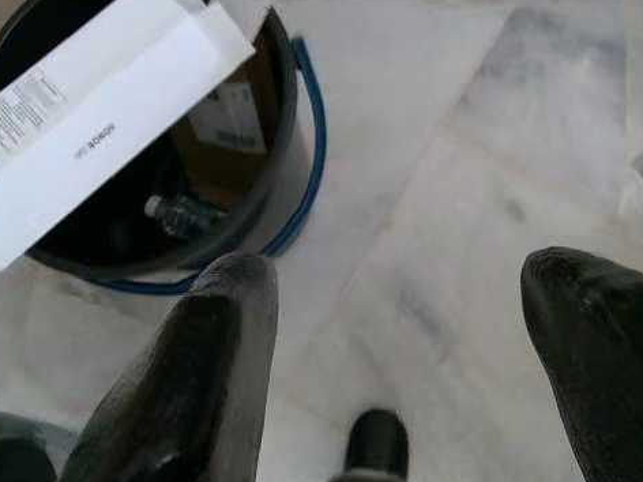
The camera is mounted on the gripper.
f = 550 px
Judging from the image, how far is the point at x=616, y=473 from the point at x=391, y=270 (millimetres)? approximately 602 millimetres
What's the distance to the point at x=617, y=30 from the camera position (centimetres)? approximately 68.5 centimetres
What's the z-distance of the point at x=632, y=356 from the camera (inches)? approximately 2.6 inches
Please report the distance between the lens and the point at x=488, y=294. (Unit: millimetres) approximately 656 millimetres
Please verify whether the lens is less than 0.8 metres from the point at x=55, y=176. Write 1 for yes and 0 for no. 1
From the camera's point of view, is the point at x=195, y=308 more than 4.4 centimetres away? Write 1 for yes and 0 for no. 1
